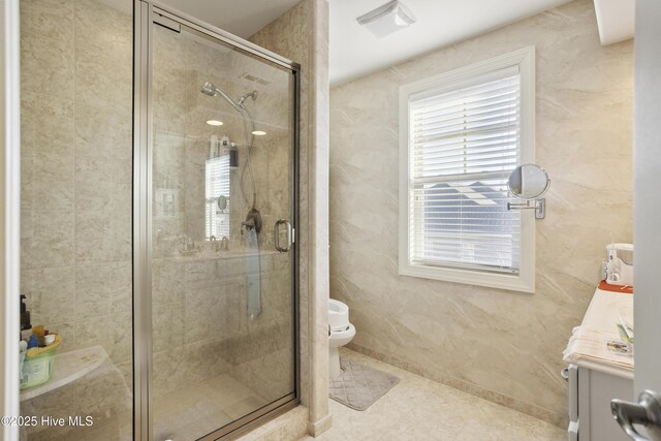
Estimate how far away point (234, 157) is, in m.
1.698
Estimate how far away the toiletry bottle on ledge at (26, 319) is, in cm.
137.7
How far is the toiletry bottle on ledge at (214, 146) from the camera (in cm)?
162.0
